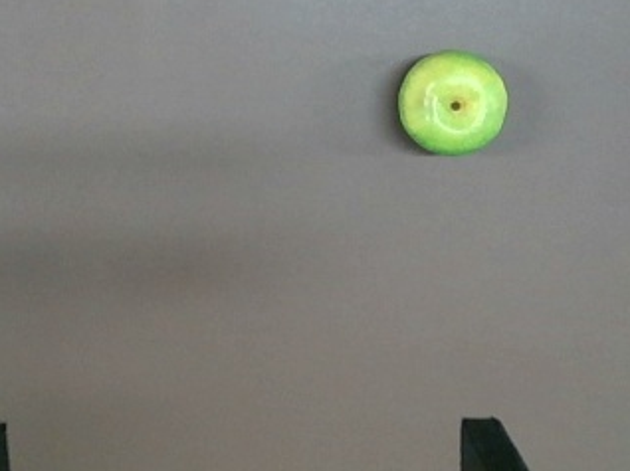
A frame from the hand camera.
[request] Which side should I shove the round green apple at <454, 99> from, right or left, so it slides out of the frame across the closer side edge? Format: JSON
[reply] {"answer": "left"}
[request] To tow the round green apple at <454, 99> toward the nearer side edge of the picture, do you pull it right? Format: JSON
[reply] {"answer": "yes"}
